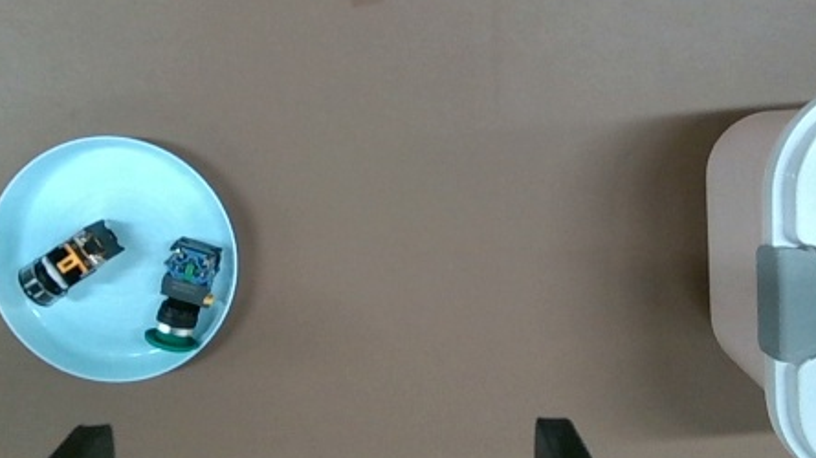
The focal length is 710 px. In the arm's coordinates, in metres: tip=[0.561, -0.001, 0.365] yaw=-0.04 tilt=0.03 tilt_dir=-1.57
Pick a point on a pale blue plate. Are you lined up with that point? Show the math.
Pale blue plate: at (125, 182)
Where the gripper would land: (360, 192)
Gap right in the image ≈ -0.177 m
Gap up in the image ≈ 0.011 m
Image right, in the arm's axes = (cos(yaw), sin(yaw)) = (cos(-0.04), sin(-0.04)) = (0.999, -0.040)
Image up, in the arm's axes = (-sin(yaw), cos(yaw)) = (0.040, 0.999)
Move = gap right × image right + gap up × image up = -0.177 × (0.999, -0.040) + 0.011 × (0.040, 0.999) = (-0.176, 0.018) m
Target = tip + move = (0.561, -0.001) + (-0.176, 0.018) = (0.385, 0.017) m
Length of the move = √((-0.176)² + 0.018²) = 0.177 m
Lined up (within 0.02 m)? 0.177 ≥ 0.02, so no
